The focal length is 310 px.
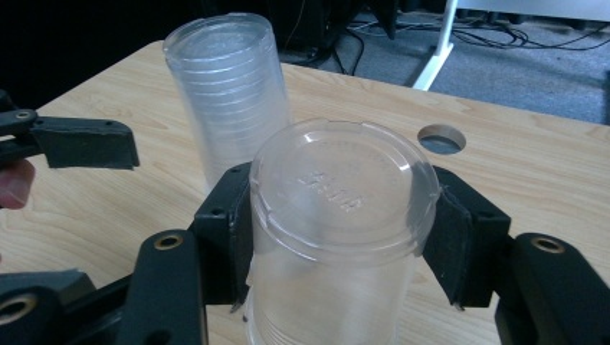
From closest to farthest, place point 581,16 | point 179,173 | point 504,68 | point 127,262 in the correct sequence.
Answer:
point 127,262 < point 179,173 < point 581,16 < point 504,68

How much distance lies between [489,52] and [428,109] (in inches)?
60.83

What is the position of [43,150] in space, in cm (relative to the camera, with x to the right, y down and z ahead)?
(-11.9, -1.0, 14.2)

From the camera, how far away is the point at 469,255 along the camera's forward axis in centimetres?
7.3

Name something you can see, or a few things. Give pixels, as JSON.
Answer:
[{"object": "single upside-down clear cup", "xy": [338, 237]}]

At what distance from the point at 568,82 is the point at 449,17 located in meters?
0.588

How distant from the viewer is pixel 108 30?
116.9cm

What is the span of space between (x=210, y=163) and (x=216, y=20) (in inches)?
2.80

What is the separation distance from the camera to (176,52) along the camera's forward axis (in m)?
0.132

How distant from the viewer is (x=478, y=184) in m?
0.296

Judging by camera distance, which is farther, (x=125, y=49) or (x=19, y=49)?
(x=125, y=49)

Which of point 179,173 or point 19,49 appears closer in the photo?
point 179,173

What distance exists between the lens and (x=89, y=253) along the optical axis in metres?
0.286

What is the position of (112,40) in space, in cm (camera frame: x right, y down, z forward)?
(-73.8, -50.5, 119.6)

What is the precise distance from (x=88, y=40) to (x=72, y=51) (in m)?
0.070

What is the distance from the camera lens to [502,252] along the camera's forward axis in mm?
72

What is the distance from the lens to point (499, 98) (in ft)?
4.377

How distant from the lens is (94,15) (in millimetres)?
1110
